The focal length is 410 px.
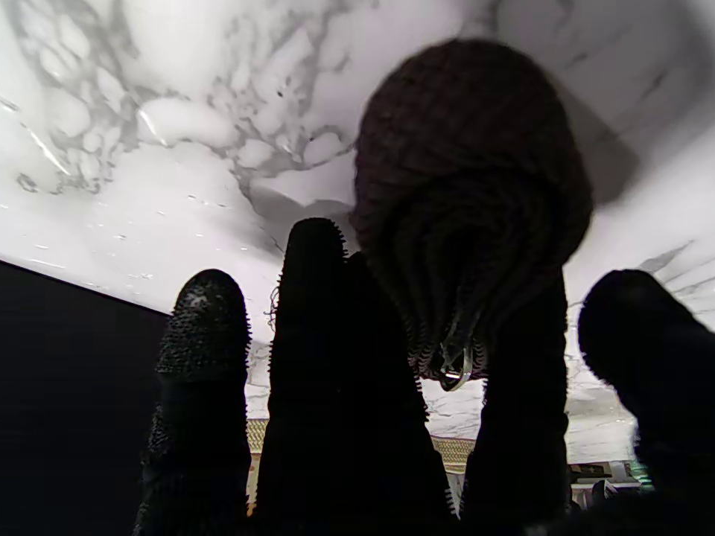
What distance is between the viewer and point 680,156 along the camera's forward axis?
101 millimetres

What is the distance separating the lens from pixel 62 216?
0.448ft

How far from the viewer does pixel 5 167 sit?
119 millimetres

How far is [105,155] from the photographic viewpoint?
113 millimetres

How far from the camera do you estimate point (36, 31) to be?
0.276 feet

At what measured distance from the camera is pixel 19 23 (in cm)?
8.3

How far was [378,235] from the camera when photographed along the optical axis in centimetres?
9.1

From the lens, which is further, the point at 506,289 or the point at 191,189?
the point at 191,189

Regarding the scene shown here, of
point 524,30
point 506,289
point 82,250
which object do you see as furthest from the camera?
point 82,250

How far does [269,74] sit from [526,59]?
2.09 inches

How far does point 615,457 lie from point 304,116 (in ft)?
2.885

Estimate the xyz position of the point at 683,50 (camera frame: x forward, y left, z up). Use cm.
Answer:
(7.7, -6.7, 4.4)

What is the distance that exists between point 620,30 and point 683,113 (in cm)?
3.1

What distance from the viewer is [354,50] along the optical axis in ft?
0.273

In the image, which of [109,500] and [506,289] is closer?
[506,289]

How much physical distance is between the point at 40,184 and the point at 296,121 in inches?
3.18

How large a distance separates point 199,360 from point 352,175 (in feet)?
0.201

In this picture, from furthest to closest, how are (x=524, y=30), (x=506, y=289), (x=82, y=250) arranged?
(x=82, y=250) > (x=506, y=289) > (x=524, y=30)

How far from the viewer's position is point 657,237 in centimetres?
13.1

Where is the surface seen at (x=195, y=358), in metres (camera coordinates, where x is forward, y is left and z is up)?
(0.099, 0.038, -0.021)

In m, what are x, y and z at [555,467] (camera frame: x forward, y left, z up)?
(0.098, -0.050, -0.050)

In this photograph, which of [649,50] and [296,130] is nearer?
[649,50]

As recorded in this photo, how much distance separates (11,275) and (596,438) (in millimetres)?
626
